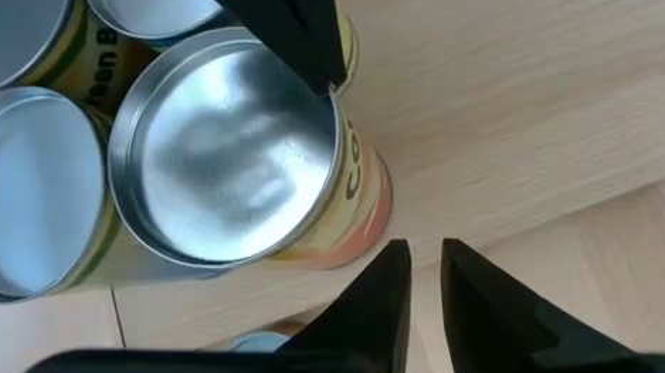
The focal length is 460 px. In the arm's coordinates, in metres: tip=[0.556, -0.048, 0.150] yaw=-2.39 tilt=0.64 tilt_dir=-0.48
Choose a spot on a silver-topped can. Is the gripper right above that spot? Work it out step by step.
Silver-topped can: at (30, 240)
Going straight down, the gripper lands at: (457, 273)
Offset right in the picture ≈ -0.126 m
Offset up in the picture ≈ 0.007 m
Picture right, in the arm's axes = (cos(yaw), sin(yaw)) = (cos(-2.39), sin(-2.39)) = (-0.731, -0.683)
Picture up, in the arm's axes = (-sin(yaw), cos(yaw)) = (0.683, -0.731)
Move = offset right × picture right + offset up × picture up = -0.126 × (-0.731, -0.683) + 0.007 × (0.683, -0.731) = (0.097, 0.081) m
Target = tip + move = (0.556, -0.048) + (0.097, 0.081) = (0.653, 0.033) m
Length of the move = √(0.097² + 0.081²) = 0.126 m
Lined up (within 0.02 m)? 0.126 ≥ 0.02, so no
